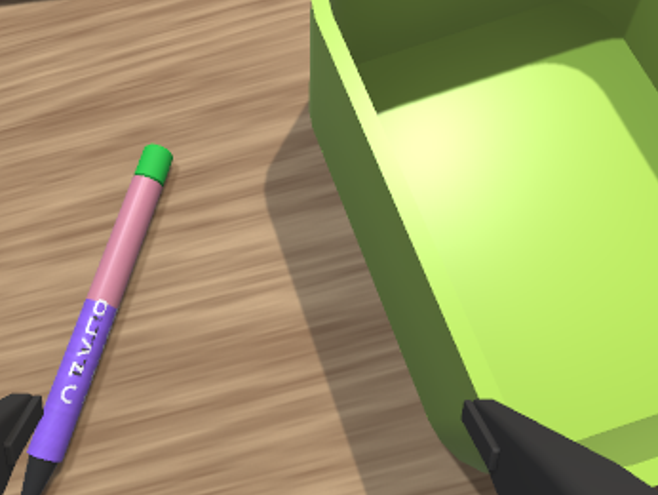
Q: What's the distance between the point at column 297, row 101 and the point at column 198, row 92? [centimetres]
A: Roughly 3.8 cm.
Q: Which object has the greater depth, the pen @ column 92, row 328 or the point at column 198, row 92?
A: The point at column 198, row 92.
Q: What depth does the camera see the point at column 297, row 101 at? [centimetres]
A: Roughly 21.4 cm.
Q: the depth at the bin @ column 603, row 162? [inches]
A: Roughly 8.2 in.
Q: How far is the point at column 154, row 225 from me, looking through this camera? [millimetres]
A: Roughly 196 mm.
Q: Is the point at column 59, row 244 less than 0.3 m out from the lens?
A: Yes.
